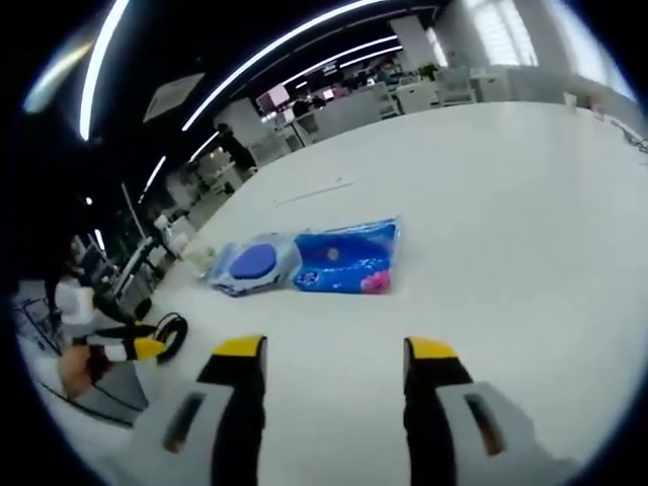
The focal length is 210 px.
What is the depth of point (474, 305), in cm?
15.2
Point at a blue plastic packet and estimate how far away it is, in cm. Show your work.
Pixel: (342, 260)
Endpoints: (301, 232), (308, 291)
Span in pixels = √((308 − 301)² + (291 − 232)²) = 59 px
Real span ≈ 7.4 cm
Depth = focal length × real span ÷ span in pixels = 210 × 7.4 ÷ 59 = 26.3 cm
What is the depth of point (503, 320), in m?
0.127
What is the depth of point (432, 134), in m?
0.474
